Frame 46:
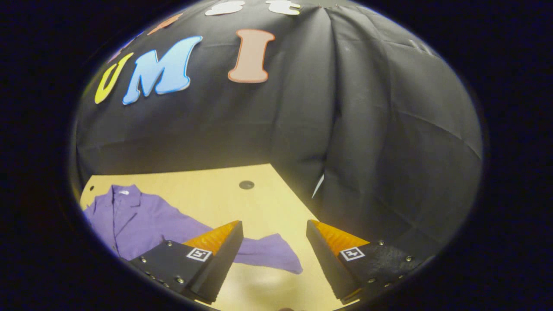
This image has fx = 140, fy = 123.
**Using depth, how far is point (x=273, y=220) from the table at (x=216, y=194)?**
approx. 19.3 centimeters

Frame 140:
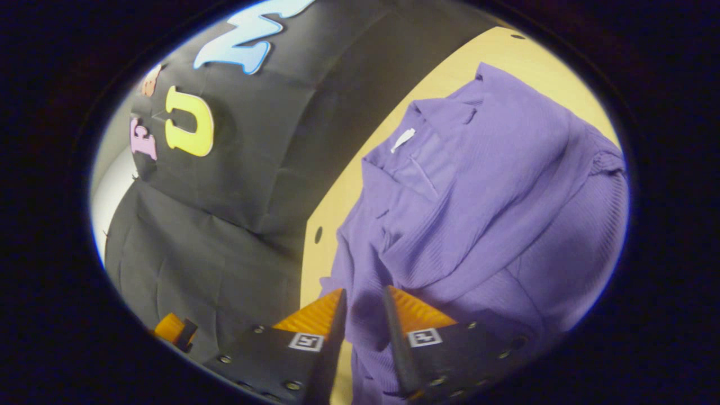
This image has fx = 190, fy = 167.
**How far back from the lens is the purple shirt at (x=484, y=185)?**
approx. 11.4 centimeters

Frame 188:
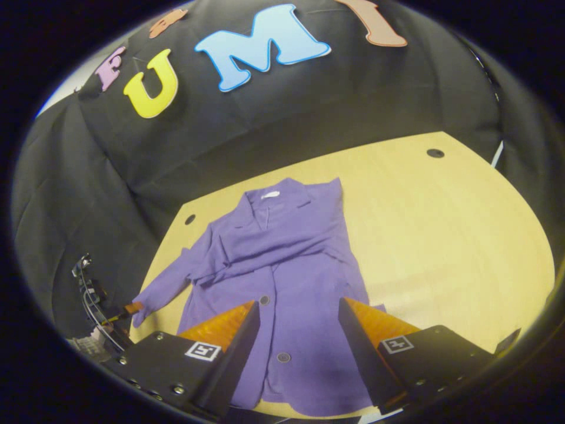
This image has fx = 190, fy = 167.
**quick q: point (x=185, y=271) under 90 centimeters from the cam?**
yes

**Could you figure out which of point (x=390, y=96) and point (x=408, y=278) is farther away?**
point (x=390, y=96)

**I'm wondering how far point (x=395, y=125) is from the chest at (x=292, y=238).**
approx. 52.2 centimeters

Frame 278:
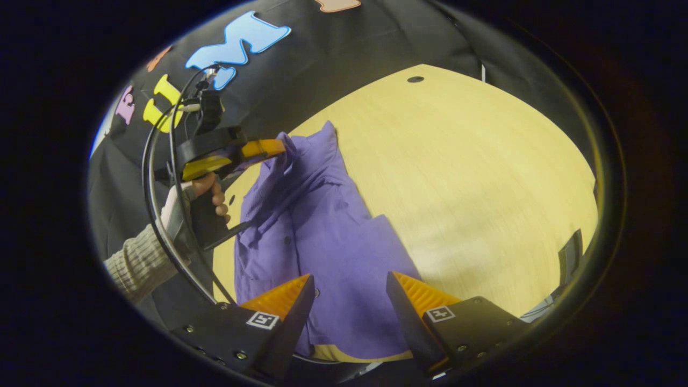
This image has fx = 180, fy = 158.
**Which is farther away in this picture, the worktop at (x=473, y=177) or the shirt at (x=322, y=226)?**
the shirt

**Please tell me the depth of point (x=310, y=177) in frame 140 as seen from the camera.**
approx. 55.2 centimeters

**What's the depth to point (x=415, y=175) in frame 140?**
approx. 22.2 centimeters

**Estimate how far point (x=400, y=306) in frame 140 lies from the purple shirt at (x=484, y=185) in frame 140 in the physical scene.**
approx. 11.6 centimeters

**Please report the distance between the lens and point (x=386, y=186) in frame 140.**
approx. 24.9 centimeters

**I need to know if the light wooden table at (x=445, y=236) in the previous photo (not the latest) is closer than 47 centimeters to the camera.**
yes

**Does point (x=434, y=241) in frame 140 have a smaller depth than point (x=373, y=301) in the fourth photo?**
yes

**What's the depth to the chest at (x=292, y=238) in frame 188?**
approx. 35.4 centimeters

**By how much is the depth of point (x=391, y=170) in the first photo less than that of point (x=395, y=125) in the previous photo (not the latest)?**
13.1 centimeters

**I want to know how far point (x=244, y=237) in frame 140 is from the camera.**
approx. 66.7 centimeters

